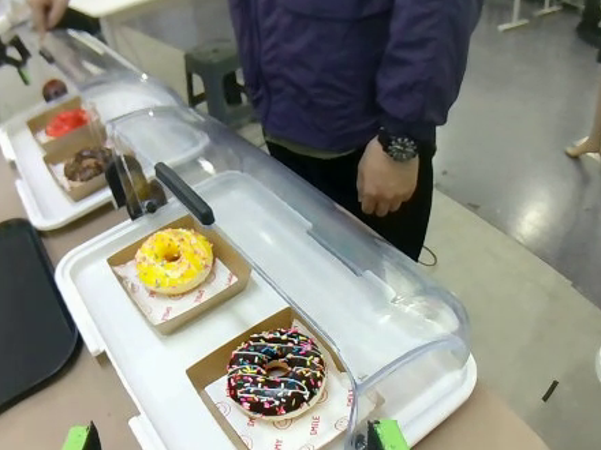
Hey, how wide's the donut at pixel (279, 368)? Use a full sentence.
The donut at pixel (279, 368) has a width of 91 millimetres.
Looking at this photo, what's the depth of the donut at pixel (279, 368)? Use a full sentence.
The donut at pixel (279, 368) has a depth from the camera of 451 millimetres.
